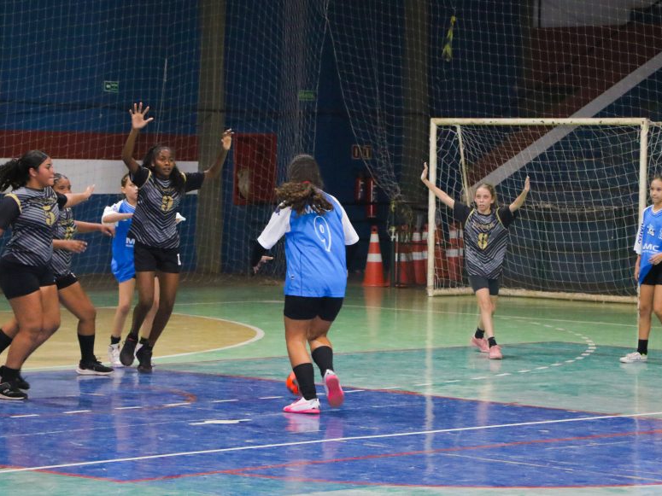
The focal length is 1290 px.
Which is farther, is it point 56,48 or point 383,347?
point 56,48

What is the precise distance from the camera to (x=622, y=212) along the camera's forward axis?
77.4ft

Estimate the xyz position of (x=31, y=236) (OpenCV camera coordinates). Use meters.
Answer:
(-2.33, -0.09, 10.05)

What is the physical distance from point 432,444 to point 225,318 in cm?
913

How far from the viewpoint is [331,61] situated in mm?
26688

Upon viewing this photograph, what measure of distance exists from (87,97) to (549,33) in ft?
30.5

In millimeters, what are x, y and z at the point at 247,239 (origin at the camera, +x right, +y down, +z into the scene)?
(-1681, -171, 25990)

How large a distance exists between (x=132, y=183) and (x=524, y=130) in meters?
14.4

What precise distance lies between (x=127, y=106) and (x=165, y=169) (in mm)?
13435

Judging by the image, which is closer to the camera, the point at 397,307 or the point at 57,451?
the point at 57,451

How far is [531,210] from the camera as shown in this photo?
79.4 feet

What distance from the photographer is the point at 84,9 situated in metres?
23.9

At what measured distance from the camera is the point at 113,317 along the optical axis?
1709cm

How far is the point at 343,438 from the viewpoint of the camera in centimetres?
843

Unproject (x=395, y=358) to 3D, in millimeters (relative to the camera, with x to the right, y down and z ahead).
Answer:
(653, 1118, 13036)

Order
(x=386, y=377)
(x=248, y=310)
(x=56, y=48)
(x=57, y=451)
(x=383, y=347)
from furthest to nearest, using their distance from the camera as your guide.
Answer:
1. (x=56, y=48)
2. (x=248, y=310)
3. (x=383, y=347)
4. (x=386, y=377)
5. (x=57, y=451)

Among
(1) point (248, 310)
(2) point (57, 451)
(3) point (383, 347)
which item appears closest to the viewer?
(2) point (57, 451)

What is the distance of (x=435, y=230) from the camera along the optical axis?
2229cm

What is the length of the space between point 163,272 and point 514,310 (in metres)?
8.69

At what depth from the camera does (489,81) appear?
1048 inches

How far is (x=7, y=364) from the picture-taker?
1006cm

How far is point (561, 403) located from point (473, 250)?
3.77 meters

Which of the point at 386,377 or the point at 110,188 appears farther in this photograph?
the point at 110,188
